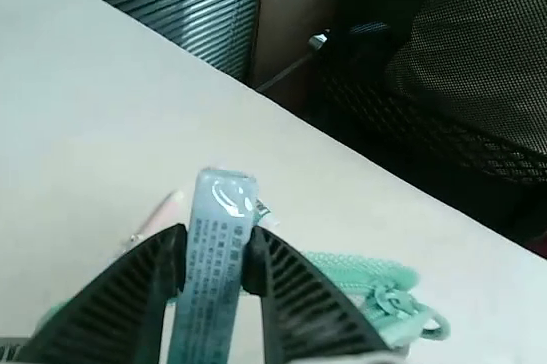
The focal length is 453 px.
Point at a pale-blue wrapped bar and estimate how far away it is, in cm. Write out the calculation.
Location: (222, 196)
Edge pixels: (185, 282), (239, 291)
Apparent span = sqrt((239 - 185)^2 + (291 - 282)^2) = 55 px
Actual span: about 1.6 cm
Distance = focal length * actual span / apparent span = 453 * 1.6 / 55 = 13.2 cm
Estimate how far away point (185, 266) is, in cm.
13.4
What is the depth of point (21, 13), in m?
0.505
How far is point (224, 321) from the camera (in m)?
0.139
